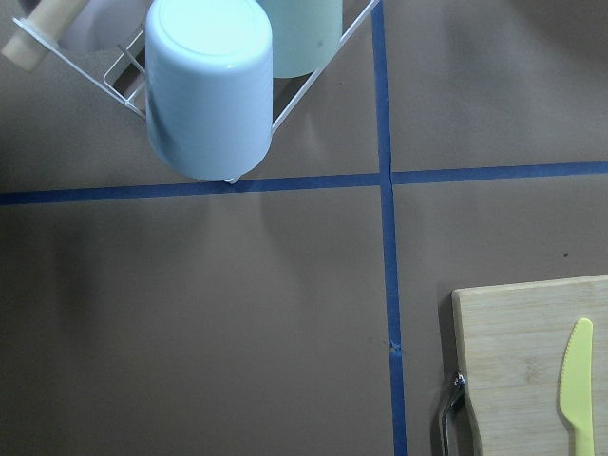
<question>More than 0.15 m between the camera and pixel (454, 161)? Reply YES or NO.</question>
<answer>YES.</answer>
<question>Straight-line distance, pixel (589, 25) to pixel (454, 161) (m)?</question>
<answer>Roughly 0.152 m.</answer>
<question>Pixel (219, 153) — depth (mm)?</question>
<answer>About 233 mm from the camera.</answer>
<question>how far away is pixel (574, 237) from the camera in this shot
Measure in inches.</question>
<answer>Around 13.4 in.</answer>
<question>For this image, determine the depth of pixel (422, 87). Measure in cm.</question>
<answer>The depth is 34.6 cm.</answer>
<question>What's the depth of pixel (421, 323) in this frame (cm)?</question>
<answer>It's about 34.1 cm away.</answer>
